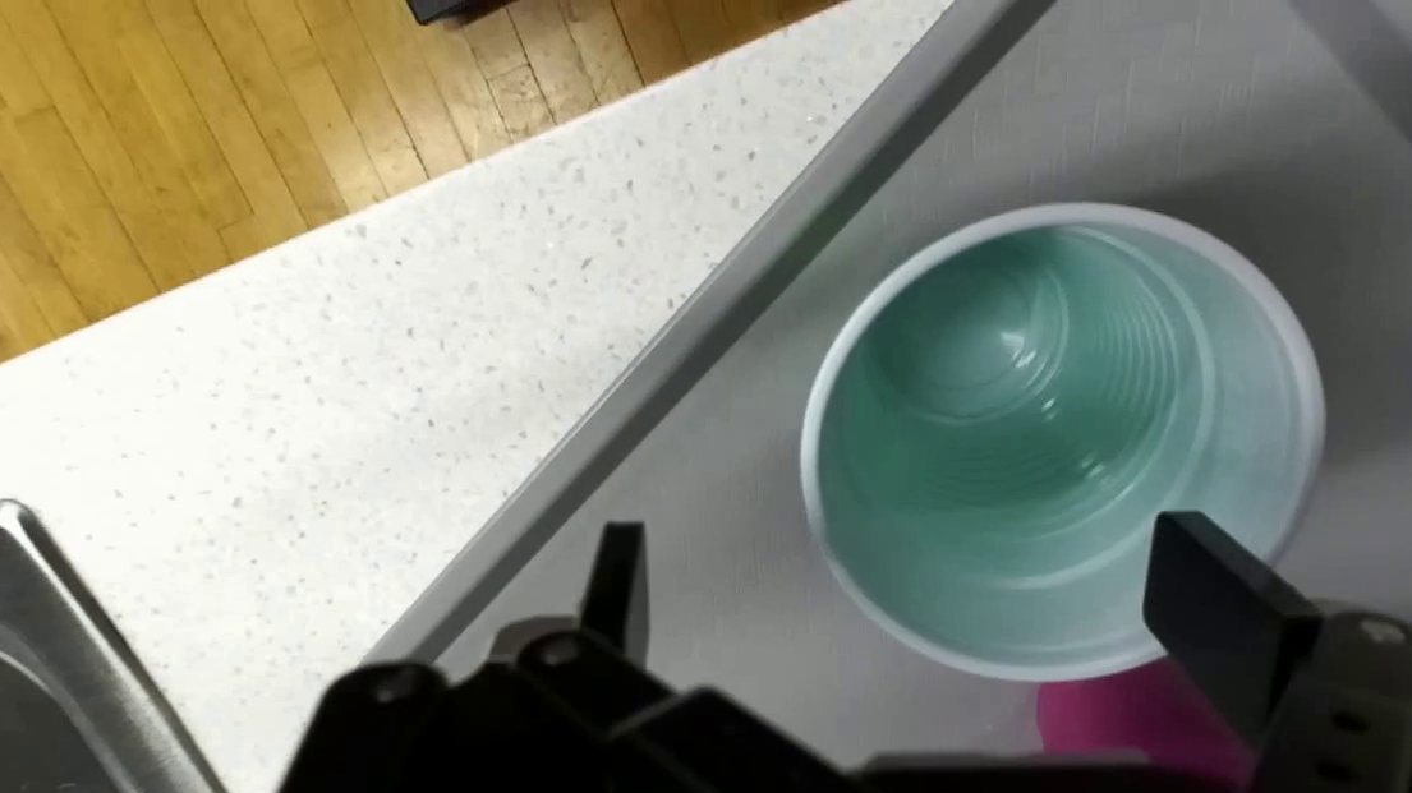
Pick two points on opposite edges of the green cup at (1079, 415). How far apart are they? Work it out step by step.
True span ≈ 9.1 cm
Opposite edges: (865, 613), (1247, 261)
Apparent span = √((1247 - 865)² + (613 - 261)²) = 519 px
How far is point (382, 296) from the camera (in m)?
0.301
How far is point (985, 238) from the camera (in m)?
0.161
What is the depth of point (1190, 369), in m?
0.208
